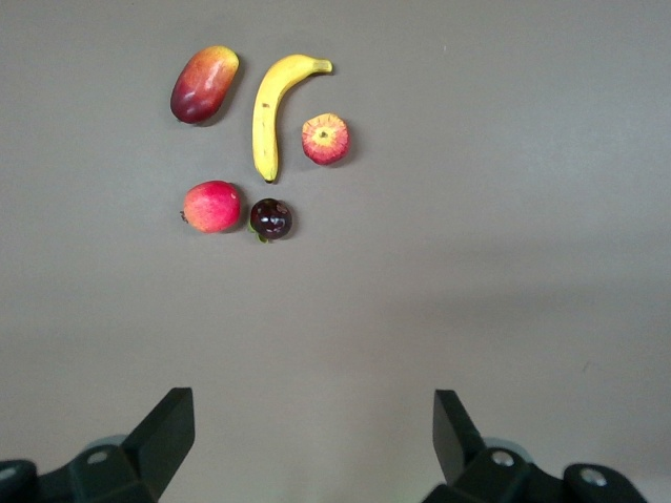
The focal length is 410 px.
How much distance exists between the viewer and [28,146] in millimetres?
640

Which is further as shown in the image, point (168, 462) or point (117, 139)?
point (117, 139)

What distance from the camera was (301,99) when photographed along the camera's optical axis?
0.61 metres

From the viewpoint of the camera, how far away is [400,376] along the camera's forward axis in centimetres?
64.7

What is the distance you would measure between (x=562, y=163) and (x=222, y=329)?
578mm

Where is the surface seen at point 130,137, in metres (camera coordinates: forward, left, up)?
(0.629, 0.315, 0.177)

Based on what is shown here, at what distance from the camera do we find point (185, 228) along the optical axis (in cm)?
64.1

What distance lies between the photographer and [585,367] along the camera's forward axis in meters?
0.62

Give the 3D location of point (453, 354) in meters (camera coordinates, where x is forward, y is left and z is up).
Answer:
(0.637, -0.186, -0.162)

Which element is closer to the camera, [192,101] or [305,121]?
[192,101]

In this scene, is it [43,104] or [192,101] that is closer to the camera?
[192,101]

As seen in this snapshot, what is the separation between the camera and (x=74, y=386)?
2.249 ft

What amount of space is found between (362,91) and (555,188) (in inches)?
12.55

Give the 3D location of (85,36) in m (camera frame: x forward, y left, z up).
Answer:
(0.615, 0.376, 0.325)

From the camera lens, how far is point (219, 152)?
62.4 cm

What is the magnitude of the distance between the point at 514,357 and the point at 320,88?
50.8 cm

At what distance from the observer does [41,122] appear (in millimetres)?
634

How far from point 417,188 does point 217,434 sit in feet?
1.71

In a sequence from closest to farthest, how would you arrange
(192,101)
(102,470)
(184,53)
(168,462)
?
(102,470), (168,462), (192,101), (184,53)

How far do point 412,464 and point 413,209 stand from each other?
0.42 meters

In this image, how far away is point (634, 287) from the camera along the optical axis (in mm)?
605

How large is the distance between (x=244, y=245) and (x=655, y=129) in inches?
24.64

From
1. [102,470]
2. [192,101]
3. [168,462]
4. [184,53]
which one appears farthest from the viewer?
[184,53]
